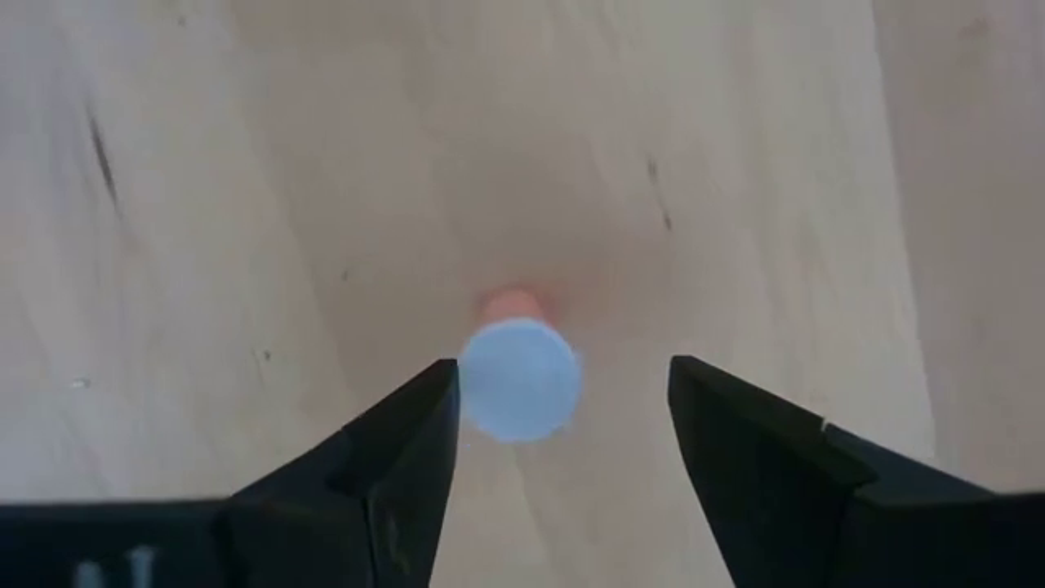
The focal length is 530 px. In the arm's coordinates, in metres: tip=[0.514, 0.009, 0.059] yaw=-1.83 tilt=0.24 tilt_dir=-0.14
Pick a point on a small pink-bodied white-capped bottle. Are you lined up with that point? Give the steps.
Small pink-bodied white-capped bottle: at (521, 376)
Going straight down, the gripper lands at: (571, 369)
Gap right in the picture ≈ -0.011 m
Gap up in the picture ≈ -0.002 m
Picture right, in the arm's axes = (cos(yaw), sin(yaw)) = (cos(-1.83), sin(-1.83)) = (-0.256, -0.967)
Picture up, in the arm's axes = (-sin(yaw), cos(yaw)) = (0.967, -0.256)
Move = gap right × picture right + gap up × picture up = -0.011 × (-0.256, -0.967) + (-0.002) × (0.967, -0.256) = (0.001, 0.011) m
Target = tip + move = (0.514, 0.009) + (0.001, 0.011) = (0.515, 0.020) m
Length of the move = √(0.001² + 0.011²) = 0.011 m
Lined up (within 0.02 m)? 0.011 < 0.02, so yes
